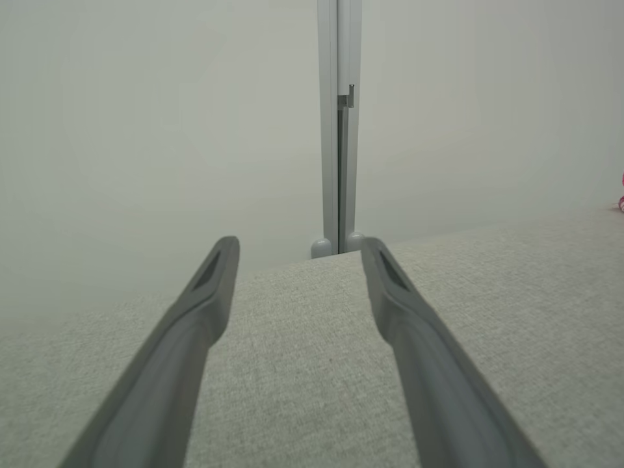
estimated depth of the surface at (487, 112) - 581 millimeters
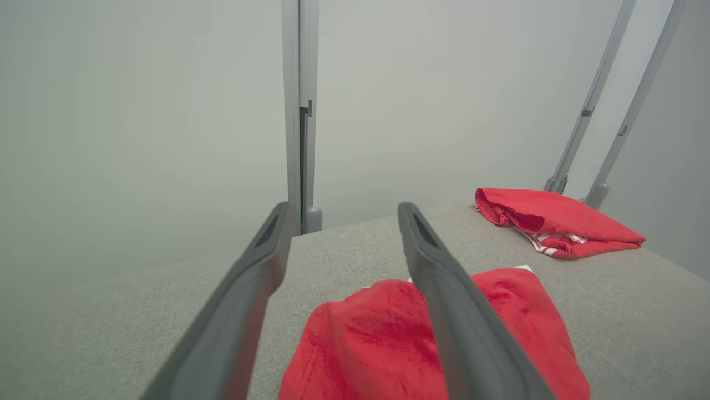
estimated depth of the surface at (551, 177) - 1097 millimeters
